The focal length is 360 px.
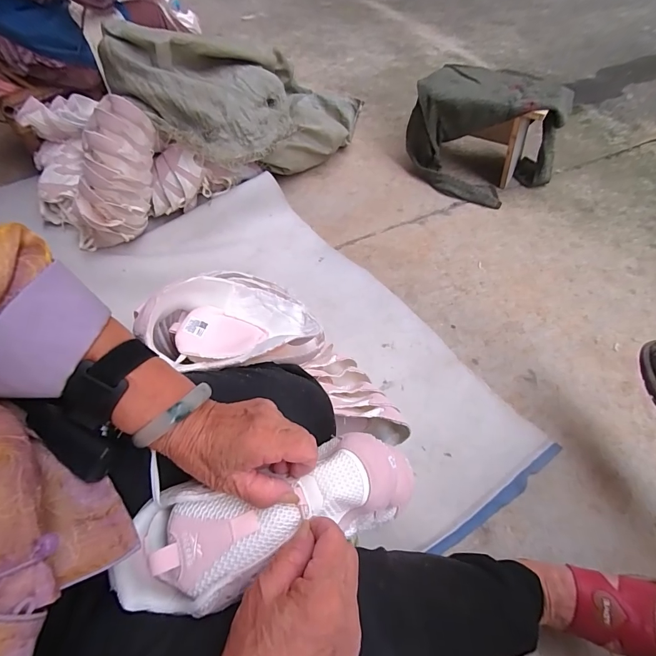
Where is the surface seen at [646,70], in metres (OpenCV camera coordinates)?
(1.339, -1.084, 1.519)

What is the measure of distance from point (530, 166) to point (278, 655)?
1.32 meters

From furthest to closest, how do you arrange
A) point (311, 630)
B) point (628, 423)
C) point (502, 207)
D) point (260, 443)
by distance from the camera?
point (502, 207)
point (628, 423)
point (260, 443)
point (311, 630)

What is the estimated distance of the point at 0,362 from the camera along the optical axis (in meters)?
0.24

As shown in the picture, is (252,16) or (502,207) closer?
(502,207)

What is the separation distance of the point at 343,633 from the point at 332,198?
3.555 feet

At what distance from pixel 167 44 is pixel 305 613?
1.19 meters

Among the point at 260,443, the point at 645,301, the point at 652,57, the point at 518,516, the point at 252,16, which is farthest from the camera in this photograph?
the point at 252,16

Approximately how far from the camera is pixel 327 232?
40.24 inches

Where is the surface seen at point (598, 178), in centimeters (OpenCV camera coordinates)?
(83.4, -46.0, 111.4)

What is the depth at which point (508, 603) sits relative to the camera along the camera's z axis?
39.4 cm

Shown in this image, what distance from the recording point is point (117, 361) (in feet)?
0.87

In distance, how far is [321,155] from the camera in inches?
45.27

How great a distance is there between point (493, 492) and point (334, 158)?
3.525 feet

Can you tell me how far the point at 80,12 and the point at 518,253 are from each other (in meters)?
1.33

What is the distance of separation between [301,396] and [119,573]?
0.20 meters

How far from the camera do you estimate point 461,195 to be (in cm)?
107.6

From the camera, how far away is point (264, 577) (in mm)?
222

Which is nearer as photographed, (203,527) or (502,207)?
(203,527)

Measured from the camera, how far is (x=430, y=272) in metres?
0.92

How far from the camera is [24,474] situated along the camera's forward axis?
20.2 centimetres

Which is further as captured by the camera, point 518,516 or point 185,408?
point 518,516

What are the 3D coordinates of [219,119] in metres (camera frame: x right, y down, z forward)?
(-0.289, -0.556, 0.963)
